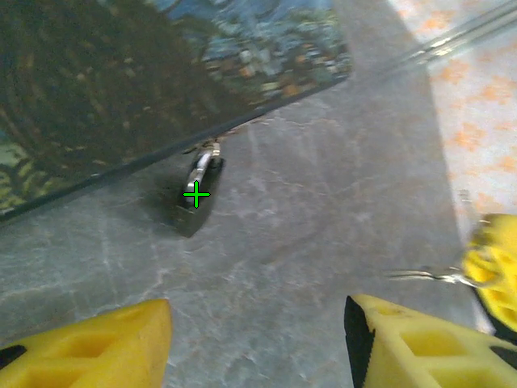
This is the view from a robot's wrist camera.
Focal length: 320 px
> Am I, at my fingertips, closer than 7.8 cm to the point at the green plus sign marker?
Yep.
